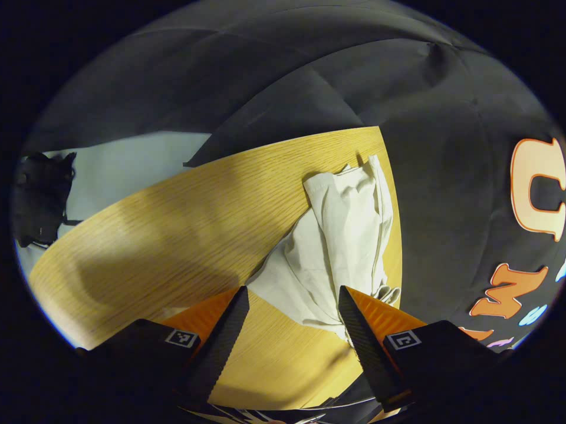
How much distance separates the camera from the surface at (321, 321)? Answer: 24.7 cm
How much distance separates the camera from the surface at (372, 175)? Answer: 35.5 cm
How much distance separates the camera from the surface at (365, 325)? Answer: 8.3 cm
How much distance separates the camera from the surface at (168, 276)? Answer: 14.0 cm
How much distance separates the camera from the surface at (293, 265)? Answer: 22.6 cm
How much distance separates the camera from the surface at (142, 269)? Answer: 12.5 cm
